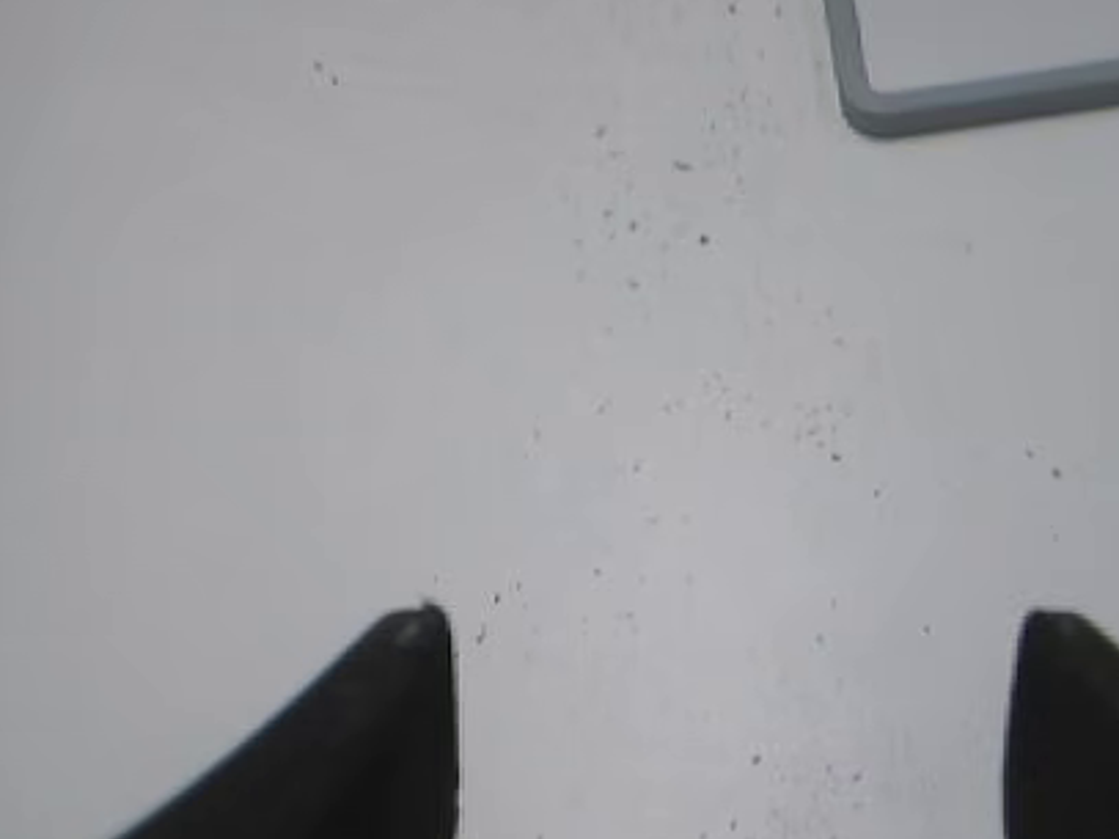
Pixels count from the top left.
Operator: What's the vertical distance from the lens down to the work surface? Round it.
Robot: 33 centimetres
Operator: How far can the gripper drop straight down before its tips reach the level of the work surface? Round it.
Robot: 20 centimetres
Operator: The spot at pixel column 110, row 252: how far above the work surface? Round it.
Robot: 0 centimetres
